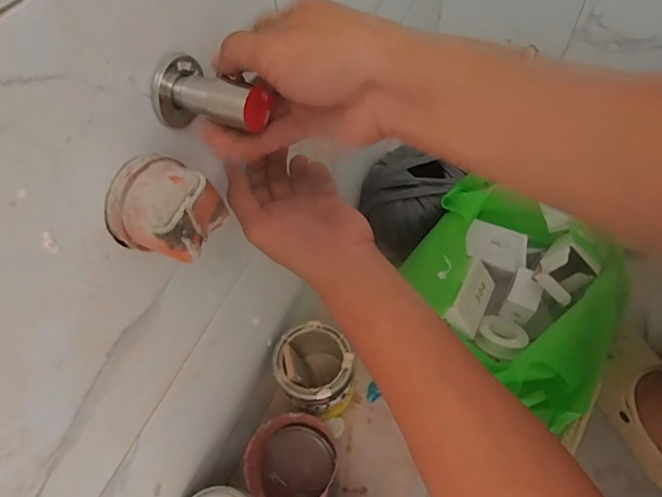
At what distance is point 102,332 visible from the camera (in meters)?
0.300

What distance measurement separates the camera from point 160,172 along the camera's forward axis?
273 mm

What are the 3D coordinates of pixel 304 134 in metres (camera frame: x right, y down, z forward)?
(-0.017, -0.076, 0.292)

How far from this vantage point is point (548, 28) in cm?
86.2

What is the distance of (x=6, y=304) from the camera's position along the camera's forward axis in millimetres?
230

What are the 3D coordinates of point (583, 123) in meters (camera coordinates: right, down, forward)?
(0.123, -0.061, 0.217)

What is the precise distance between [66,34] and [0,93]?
44 mm

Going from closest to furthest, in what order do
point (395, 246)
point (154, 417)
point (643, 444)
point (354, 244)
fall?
1. point (354, 244)
2. point (154, 417)
3. point (643, 444)
4. point (395, 246)

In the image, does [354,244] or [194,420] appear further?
[194,420]

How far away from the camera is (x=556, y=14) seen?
0.840 metres

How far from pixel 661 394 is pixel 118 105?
65.7 centimetres

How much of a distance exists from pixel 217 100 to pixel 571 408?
1.632ft

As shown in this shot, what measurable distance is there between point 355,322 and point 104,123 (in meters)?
0.206

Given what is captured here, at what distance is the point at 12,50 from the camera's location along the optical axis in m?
0.198

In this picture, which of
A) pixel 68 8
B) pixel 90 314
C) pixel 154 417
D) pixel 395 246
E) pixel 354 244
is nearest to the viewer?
pixel 68 8

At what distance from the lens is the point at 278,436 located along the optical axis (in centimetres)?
58.2

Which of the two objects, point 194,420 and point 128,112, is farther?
point 194,420

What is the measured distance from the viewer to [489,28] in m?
0.909

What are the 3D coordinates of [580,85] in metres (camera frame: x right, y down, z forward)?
(0.122, -0.080, 0.217)

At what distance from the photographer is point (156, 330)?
0.366m

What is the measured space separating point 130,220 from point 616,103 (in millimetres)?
270

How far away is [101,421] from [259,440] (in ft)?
0.822

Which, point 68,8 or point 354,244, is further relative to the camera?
point 354,244
